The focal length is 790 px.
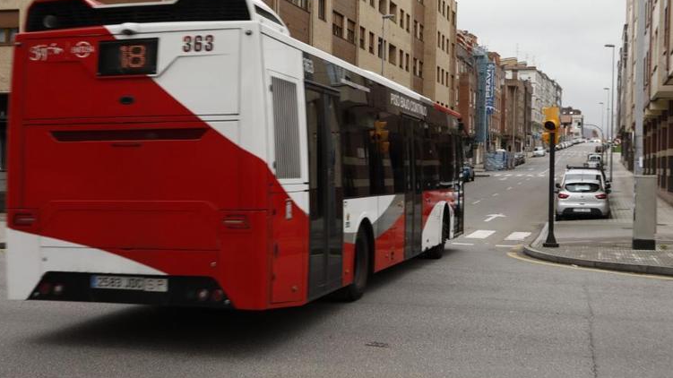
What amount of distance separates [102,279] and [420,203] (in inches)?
256

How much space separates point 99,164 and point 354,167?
3.11m

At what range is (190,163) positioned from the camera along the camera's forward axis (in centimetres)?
666

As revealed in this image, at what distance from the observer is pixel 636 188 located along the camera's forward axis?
53.4ft

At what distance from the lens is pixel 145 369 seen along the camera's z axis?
20.2ft

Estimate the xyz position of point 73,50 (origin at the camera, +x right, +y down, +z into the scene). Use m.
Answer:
(-2.31, -1.22, 6.93)

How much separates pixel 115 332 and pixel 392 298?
371 cm

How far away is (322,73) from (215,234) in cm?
230

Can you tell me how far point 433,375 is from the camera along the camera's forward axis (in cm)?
607

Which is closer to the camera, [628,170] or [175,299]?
[175,299]

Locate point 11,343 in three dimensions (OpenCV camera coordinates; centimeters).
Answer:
(-286, 136, 696)

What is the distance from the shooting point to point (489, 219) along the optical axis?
29.1 m

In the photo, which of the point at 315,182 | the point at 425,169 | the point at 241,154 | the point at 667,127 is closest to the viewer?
the point at 241,154

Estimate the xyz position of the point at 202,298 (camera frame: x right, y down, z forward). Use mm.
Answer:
(-1138, 929, 6702)

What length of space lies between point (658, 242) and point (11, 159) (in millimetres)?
15256

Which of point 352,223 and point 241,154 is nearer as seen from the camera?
point 241,154

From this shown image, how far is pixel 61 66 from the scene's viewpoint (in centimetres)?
696

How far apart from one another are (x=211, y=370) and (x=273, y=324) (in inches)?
78.5

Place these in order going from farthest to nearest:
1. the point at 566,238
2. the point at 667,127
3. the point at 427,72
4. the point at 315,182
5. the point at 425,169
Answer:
1. the point at 427,72
2. the point at 667,127
3. the point at 566,238
4. the point at 425,169
5. the point at 315,182

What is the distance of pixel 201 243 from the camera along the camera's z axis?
6.65 meters

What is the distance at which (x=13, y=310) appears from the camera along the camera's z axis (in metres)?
8.59

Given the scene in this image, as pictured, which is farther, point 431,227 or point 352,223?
point 431,227

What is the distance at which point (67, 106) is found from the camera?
6948 millimetres
